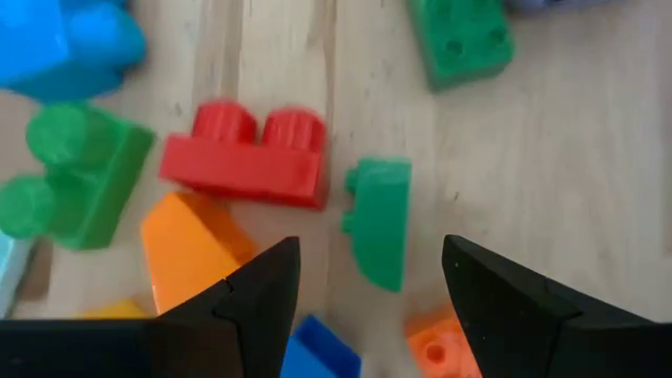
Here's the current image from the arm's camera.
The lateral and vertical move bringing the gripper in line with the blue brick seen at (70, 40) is 0.13 metres to the left and 0.07 metres up.
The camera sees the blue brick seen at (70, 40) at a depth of 0.14 metres.
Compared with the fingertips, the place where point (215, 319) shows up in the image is lower.
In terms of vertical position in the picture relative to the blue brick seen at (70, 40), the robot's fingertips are further down.
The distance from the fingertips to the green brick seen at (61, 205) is 0.13 metres.
